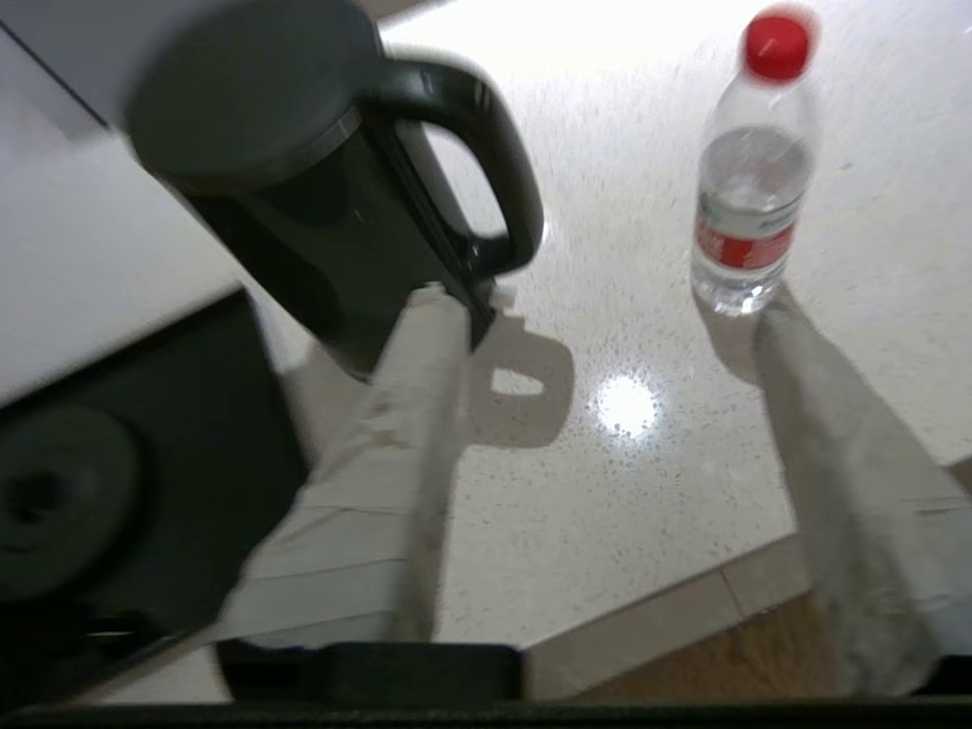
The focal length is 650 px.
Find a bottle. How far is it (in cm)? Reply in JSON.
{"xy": [759, 150], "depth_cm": 30.6}
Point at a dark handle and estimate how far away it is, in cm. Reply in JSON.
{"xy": [421, 92], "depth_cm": 26.1}
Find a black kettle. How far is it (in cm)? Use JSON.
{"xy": [273, 104], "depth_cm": 26.3}
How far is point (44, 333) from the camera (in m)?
0.531
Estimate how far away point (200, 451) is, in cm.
45.9
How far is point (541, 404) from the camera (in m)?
0.438
